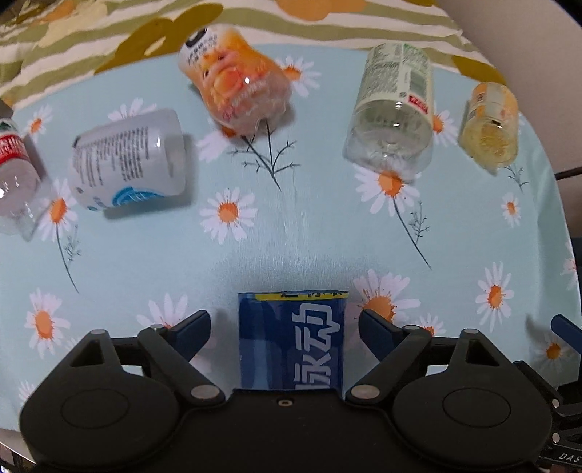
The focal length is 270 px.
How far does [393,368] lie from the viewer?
2.76 inches

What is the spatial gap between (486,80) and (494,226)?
1.171 feet

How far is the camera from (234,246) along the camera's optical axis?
0.185 m

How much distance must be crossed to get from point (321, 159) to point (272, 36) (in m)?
0.367

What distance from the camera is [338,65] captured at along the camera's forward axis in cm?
21.1

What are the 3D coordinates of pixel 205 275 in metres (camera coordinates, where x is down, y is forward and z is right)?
(0.016, 0.181, -0.055)

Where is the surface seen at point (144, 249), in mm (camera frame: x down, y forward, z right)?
(-3, 179, -102)

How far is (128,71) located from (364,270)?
0.950 ft

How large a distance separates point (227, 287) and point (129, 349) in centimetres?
9.8

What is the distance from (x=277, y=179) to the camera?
19.3 centimetres

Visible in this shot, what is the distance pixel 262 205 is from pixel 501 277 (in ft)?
0.779

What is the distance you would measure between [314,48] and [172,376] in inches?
11.15

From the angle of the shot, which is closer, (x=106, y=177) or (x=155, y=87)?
(x=106, y=177)

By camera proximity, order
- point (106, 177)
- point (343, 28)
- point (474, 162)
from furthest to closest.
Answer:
point (343, 28), point (474, 162), point (106, 177)

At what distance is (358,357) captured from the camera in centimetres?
18.4

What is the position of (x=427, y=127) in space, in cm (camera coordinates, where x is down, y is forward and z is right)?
(-8.5, 15.2, 9.7)

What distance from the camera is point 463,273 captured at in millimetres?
200

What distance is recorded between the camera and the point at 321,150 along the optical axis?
19.8 centimetres

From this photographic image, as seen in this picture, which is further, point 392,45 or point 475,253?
point 475,253

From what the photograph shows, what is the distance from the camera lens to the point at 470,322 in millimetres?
196

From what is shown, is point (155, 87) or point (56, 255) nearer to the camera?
point (56, 255)

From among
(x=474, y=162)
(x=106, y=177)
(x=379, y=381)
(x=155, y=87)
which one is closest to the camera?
(x=379, y=381)

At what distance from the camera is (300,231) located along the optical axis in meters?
0.190
